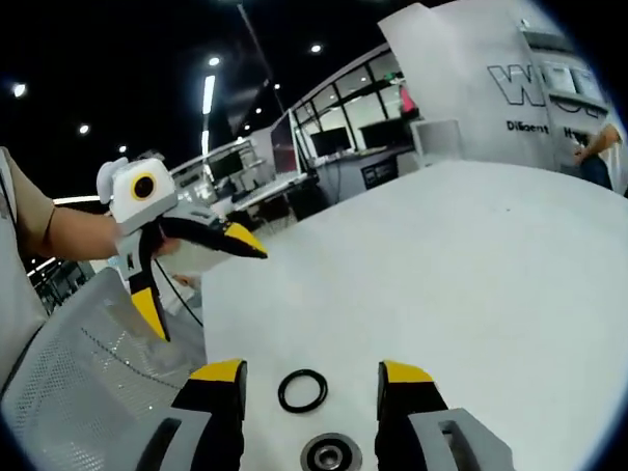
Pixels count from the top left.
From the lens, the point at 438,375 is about 0.135 m away.
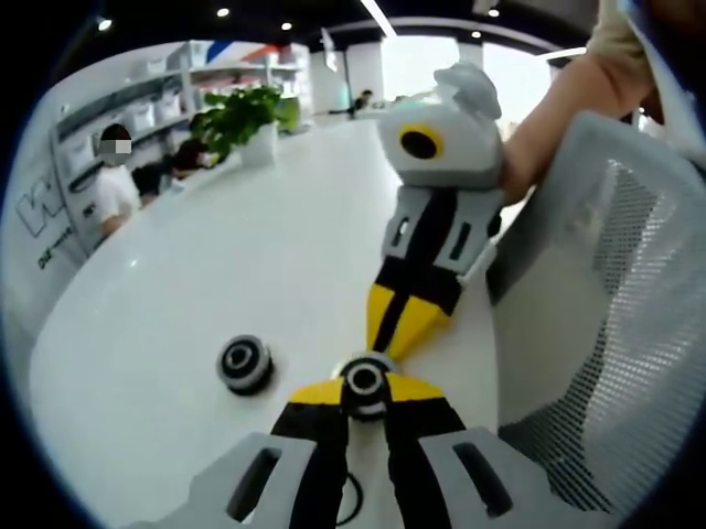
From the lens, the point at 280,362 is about 0.156 m away.
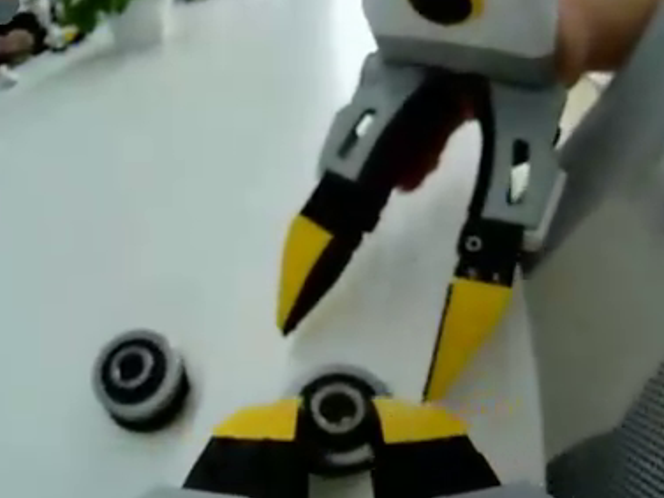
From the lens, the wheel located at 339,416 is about 0.126 m away.
